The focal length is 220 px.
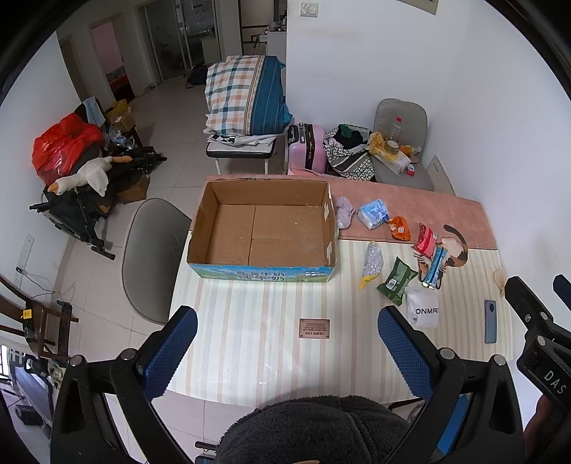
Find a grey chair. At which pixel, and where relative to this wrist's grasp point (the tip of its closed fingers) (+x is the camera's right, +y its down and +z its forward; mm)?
(153, 257), offset (-374, 6, 401)

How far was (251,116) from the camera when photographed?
3.649ft

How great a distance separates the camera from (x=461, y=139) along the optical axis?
2.648 feet

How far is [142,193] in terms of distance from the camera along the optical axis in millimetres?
1551

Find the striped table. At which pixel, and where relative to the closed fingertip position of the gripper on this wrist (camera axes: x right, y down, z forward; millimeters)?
[256,349], offset (-72, 222, 345)

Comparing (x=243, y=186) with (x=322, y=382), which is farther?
(x=243, y=186)

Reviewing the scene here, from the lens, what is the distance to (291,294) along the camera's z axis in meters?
0.541

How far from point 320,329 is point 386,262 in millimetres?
269

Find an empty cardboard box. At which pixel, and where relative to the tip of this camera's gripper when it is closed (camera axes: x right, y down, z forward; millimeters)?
(263, 228), offset (-66, -75, 491)

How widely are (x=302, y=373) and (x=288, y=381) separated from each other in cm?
3.9

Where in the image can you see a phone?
(490, 321)

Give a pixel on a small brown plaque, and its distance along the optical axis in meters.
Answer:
(314, 328), 0.503 meters

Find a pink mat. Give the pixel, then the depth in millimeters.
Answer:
[410, 211], 674 millimeters

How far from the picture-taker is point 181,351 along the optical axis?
3.47 inches

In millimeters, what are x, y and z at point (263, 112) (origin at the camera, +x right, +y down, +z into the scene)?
(-139, -754, 1109)

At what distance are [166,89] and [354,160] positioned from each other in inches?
146.48

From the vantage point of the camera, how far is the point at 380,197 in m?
0.693

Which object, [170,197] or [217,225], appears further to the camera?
[170,197]

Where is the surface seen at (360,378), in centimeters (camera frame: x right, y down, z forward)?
(18.0, 33.3, 43.8)

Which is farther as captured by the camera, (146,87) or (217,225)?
(146,87)

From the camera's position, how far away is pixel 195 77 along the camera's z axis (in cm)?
258.9

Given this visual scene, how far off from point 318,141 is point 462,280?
1023mm

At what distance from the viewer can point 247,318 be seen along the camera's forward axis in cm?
51.2
